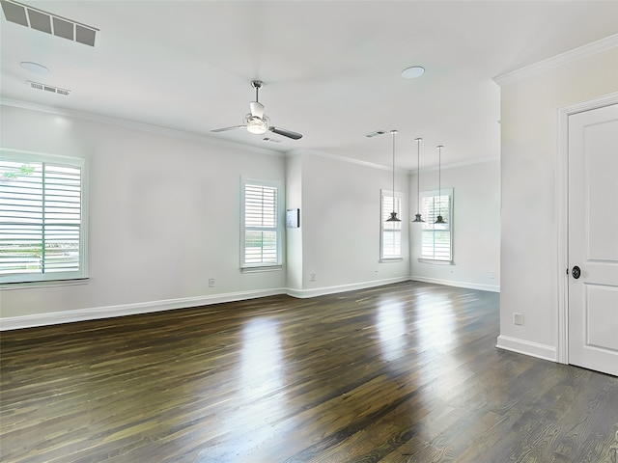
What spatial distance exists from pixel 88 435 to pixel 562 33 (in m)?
4.69

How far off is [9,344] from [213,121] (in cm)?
382

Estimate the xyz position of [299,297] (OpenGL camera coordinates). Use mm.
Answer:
(-187, -1348, -6449)

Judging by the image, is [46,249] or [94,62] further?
[46,249]

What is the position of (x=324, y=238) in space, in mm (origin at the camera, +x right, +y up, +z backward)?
(345, -157, -6848)

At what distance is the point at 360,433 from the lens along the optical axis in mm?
2018

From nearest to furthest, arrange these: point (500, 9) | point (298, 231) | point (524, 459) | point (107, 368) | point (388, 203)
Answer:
point (524, 459), point (500, 9), point (107, 368), point (298, 231), point (388, 203)

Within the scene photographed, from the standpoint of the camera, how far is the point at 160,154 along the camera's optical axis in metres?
5.30

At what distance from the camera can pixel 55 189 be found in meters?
4.46

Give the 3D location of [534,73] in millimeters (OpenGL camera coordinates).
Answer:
(2313, 1620, -3246)

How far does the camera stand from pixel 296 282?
6.59 metres

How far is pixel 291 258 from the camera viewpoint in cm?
673

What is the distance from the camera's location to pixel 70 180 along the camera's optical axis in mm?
4566

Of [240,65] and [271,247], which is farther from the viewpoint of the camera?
[271,247]

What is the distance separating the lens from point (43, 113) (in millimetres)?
4406

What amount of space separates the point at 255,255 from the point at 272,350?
3.09 m

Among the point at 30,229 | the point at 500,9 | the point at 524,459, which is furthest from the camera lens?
the point at 30,229

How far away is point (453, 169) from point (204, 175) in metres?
5.85

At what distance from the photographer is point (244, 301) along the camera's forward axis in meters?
6.08

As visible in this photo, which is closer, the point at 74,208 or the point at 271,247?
the point at 74,208

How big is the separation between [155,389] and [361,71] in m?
3.59

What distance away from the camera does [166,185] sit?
534 centimetres

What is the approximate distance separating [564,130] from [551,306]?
173 centimetres
